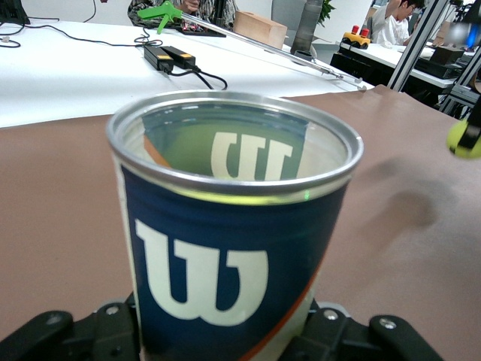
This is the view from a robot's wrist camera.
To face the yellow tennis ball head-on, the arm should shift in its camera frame up.
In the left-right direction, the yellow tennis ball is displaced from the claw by 31 centimetres to the right.
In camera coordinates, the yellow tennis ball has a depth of 41 centimetres.
